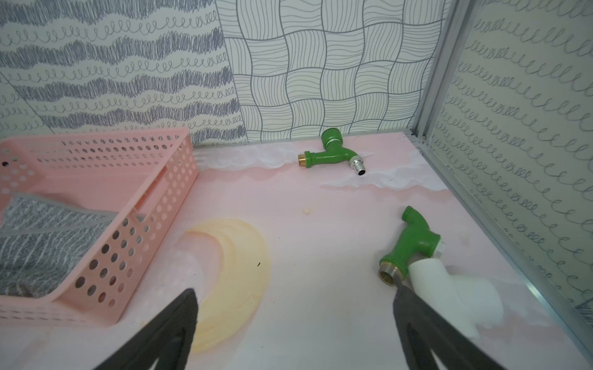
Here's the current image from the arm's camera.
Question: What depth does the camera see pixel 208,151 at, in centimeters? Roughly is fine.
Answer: It's 46 centimeters away.

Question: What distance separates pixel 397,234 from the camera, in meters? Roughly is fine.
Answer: Estimated at 0.27 meters.

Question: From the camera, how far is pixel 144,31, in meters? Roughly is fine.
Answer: Roughly 0.36 meters.

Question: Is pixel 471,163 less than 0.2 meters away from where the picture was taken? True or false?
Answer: false

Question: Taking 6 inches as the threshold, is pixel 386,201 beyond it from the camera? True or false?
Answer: true

